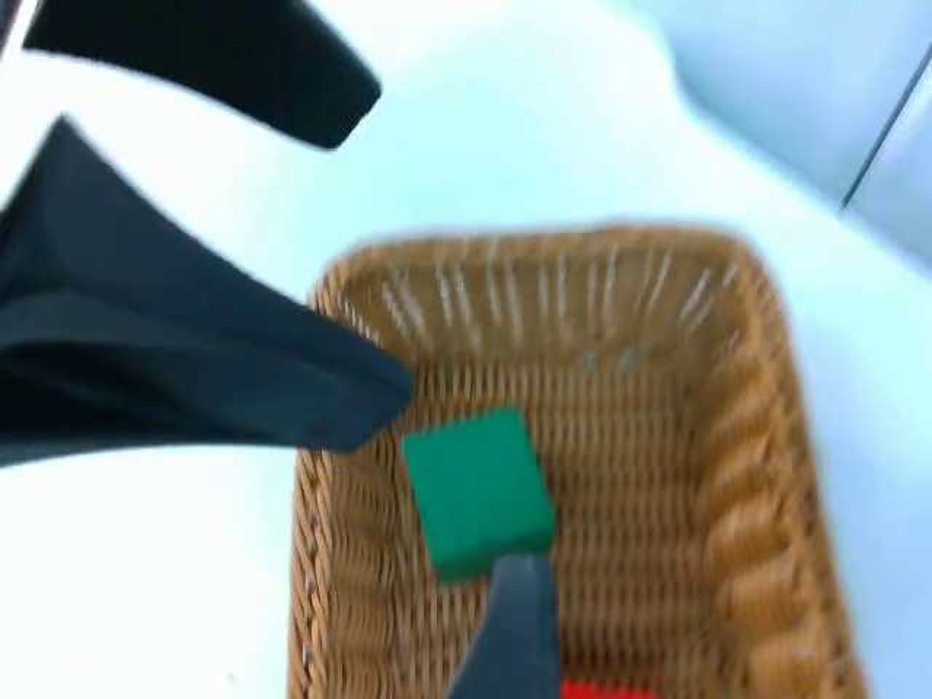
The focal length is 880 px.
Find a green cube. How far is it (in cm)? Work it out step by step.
Position in the image: (481, 491)
Opposite edges: (420, 511), (541, 478)
Size in pixels = sqrt((541 - 420)**2 + (511 - 478)**2) = 125 px
True size ~ 4.7 cm
Distance from the camera = focal length * true size / size in pixels = 880 * 4.7 / 125 = 33.1 cm
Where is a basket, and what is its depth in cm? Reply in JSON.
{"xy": [635, 341], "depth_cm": 40.6}
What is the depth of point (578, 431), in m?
0.397
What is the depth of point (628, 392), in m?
0.402
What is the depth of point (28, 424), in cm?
12.4
